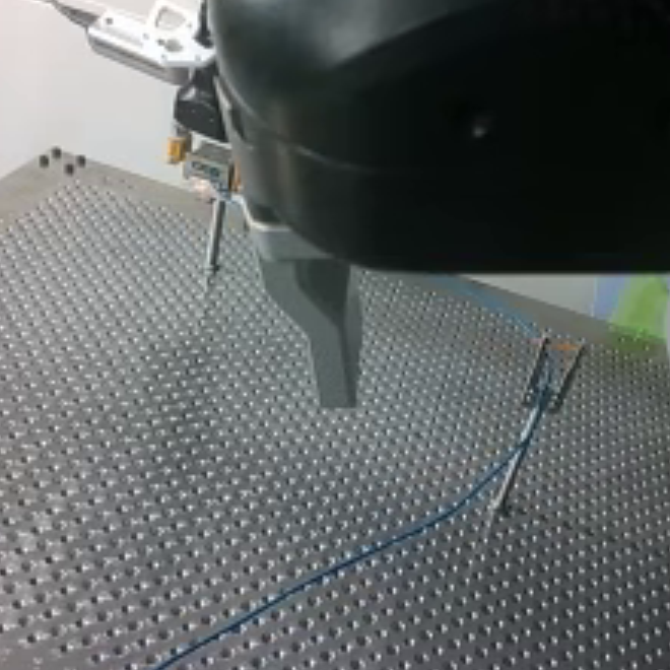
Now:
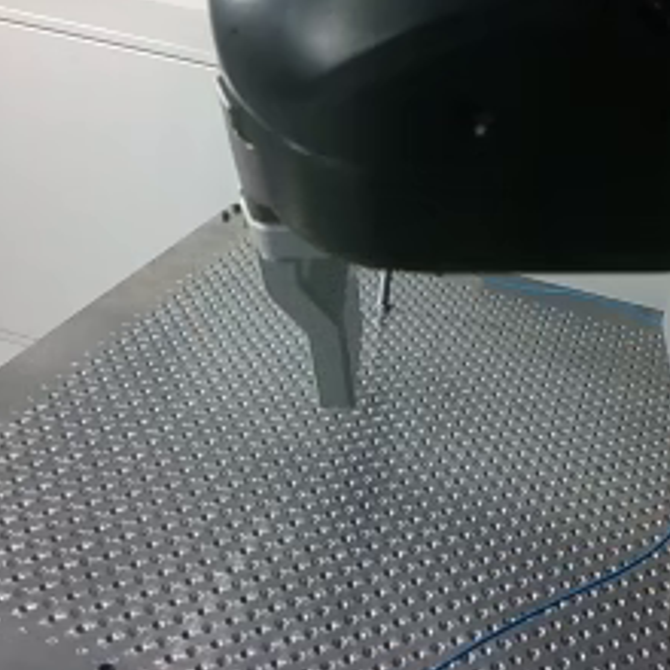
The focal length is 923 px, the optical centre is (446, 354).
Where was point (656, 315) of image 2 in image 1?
[482, 288]
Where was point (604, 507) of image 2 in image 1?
[419, 471]
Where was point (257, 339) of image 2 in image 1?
[75, 294]
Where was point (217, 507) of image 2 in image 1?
[24, 466]
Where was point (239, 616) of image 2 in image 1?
[43, 577]
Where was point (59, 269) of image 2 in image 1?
out of view
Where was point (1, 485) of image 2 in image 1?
out of view
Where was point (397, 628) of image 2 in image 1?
[208, 588]
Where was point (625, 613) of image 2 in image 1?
[433, 571]
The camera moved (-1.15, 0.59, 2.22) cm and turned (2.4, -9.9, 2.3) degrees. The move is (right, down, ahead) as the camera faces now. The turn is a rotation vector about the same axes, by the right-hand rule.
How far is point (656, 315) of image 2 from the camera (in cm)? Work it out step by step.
Match in image 1: (482, 288)
Lens distortion: small
Without the rotation = (482, 288) rotated by (-2.4, 9.9, -2.3) degrees = (642, 321)
Shift in x = 642 - 656 = -14 px
Pixels from centre = 642 - 446 = 196 px
Depth = (focal length × move right - pixels from centre × move ahead) / shift = (923 × (-1.15) - 196 × 2.22) / (-14) = (-1061.45 - 435.12) / (-14) = -1496.57 / (-14) = 106.9 cm
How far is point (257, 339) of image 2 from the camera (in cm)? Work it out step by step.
Match in image 1: (75, 294)
Lens distortion: small
Without the rotation = (75, 294) rotated by (-2.4, 9.9, -2.3) degrees = (249, 346)
Shift in x = 249 - 257 = -8 px, too small to triangulate
Depth by eye ≈ 88.7 cm
